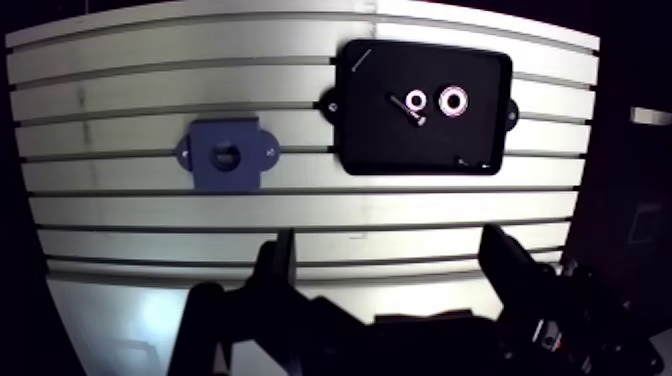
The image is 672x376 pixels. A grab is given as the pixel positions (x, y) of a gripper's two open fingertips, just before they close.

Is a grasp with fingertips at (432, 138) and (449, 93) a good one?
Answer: No

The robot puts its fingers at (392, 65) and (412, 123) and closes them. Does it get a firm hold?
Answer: No

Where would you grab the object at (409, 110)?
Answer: [[400, 127], [416, 80]]

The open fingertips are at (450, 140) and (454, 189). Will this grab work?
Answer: Yes

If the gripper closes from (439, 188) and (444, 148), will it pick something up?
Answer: Yes

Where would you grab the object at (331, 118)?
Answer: [[430, 57], [431, 34]]

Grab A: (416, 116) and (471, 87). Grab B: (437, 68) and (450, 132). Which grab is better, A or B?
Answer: B

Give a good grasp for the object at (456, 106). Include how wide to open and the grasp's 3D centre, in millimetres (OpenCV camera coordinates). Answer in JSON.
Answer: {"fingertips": [[441, 123], [457, 76]], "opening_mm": 59, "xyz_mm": [148, -106, 417]}

